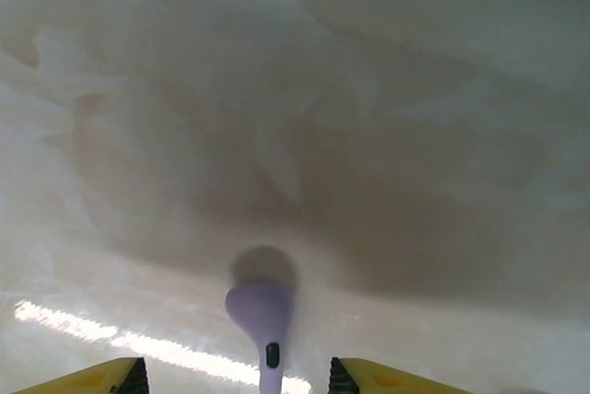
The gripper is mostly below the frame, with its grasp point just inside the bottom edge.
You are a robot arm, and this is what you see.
The side-to-side move that centers the gripper on the lilac earbud at pixel (259, 313) is 5 millimetres to the right.
Moving straight along its axis, the tool tip reaches the level of the lilac earbud at pixel (259, 313) after 14 millimetres.
